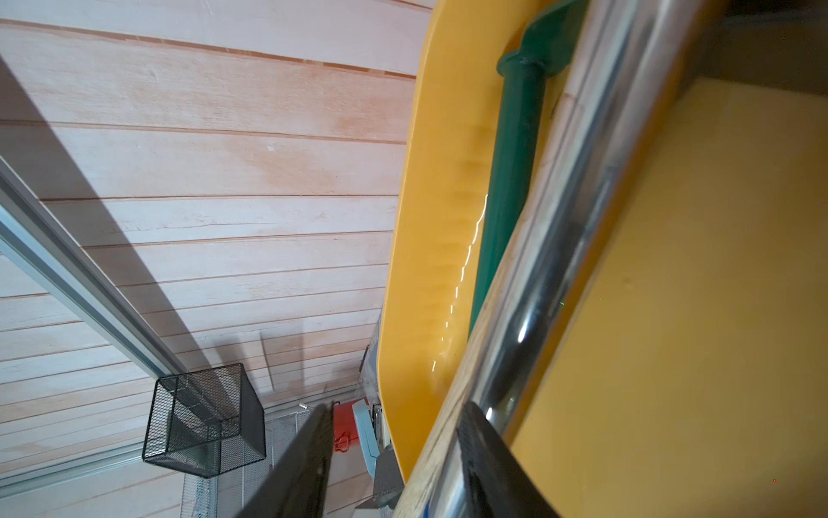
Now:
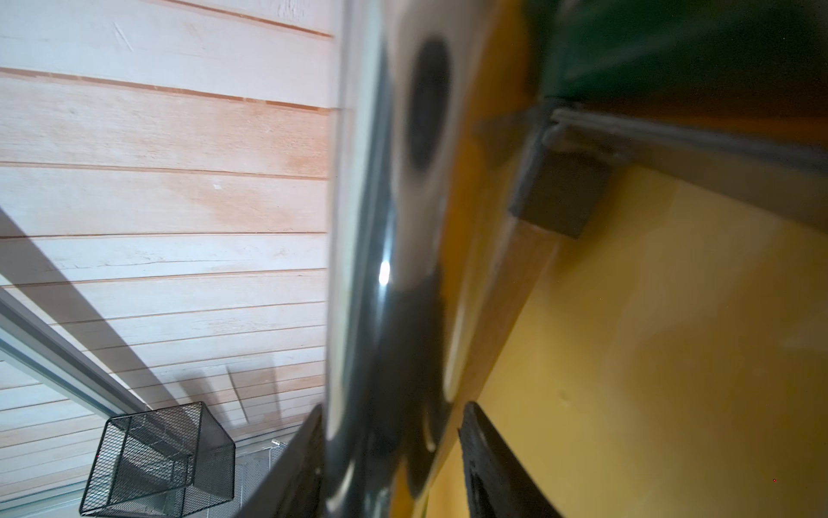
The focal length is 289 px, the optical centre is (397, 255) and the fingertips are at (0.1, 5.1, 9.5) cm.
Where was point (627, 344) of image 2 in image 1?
[689, 222]
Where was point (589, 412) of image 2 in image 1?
[653, 286]
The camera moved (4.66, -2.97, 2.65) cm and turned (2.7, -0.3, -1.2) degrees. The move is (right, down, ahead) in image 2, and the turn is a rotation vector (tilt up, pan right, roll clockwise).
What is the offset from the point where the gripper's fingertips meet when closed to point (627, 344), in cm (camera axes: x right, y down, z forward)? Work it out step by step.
In image 1: (689, 222)
Lens distortion: small
Without the rotation = (689, 222) rotated by (-2.7, 0.3, 1.2) degrees = (691, 242)
Disparity in y = 242 - 344 = -102 px
Pixels from centre = 242 - 255 = -13 px
Depth = (focal length * move down - pixels from centre * move ahead) / disparity = (289 * (-2.97) - (-13) * 2.65) / (-102) = (-858.33 - (-34.45)) / (-102) = -823.88 / (-102) = 8.1 cm
Right of the camera: about 6.4 cm
Down from the camera: about 2.3 cm
Offset = (right, down, depth) - fingertips = (6.4, 2.3, 8.1) - (0.1, 5.1, 9.5) = (6.3, -2.8, -1.4) cm
Between the fingers? no
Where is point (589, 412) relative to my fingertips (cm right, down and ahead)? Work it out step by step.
In image 1: (653, 286)
Lens distortion: small, but non-square pixels can throw off triangulation
Depth: about 10.0 cm
Right of the camera: about 6.7 cm
Down from the camera: about 5.1 cm
Offset = (right, down, depth) - fingertips = (6.7, 5.1, 10.0) - (0.1, 5.1, 9.5) = (6.6, 0.0, 0.5) cm
Between the fingers? no
